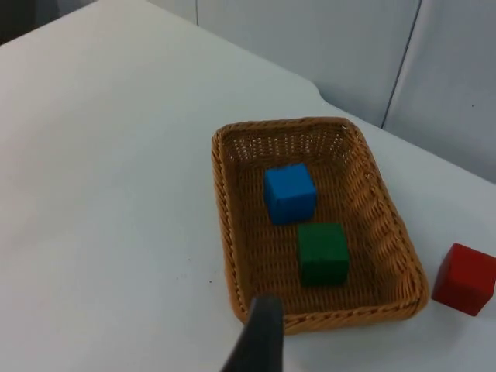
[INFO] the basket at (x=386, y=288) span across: 7.7 inches
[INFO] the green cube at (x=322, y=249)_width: 2.0 inches
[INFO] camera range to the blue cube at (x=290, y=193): 21.4 inches
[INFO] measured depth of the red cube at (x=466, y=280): 19.2 inches
